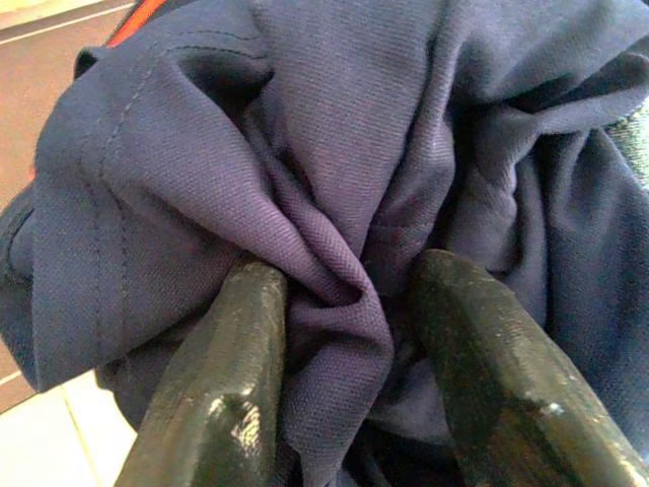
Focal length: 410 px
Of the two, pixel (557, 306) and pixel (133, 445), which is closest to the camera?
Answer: Pixel (133, 445)
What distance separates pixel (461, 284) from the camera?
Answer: Roughly 77 mm
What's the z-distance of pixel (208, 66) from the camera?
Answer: Roughly 85 mm
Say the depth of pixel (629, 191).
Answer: Roughly 89 mm
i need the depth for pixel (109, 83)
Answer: Roughly 87 mm
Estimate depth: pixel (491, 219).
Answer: Roughly 91 mm
